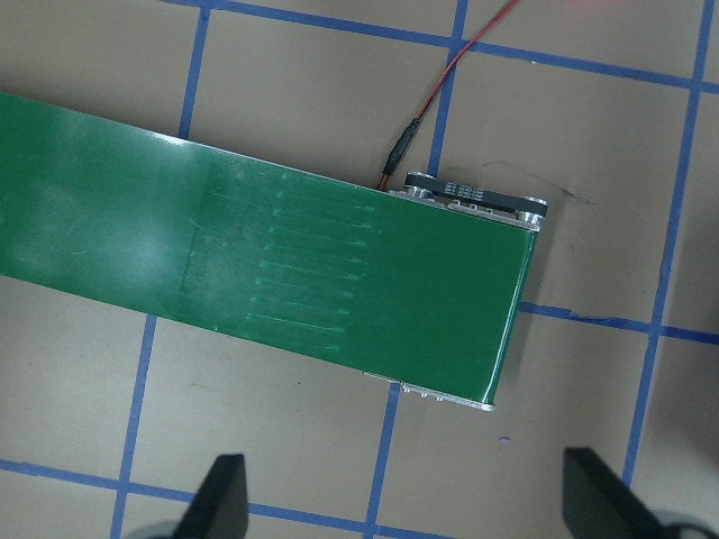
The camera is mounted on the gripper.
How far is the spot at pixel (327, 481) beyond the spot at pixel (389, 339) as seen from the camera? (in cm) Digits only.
7.0
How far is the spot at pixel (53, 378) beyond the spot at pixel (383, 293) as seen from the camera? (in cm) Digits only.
7.0
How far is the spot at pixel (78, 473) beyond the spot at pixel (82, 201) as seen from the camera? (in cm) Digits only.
6.9
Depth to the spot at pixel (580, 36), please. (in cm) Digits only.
50.1
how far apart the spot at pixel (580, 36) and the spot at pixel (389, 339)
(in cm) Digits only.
34.7
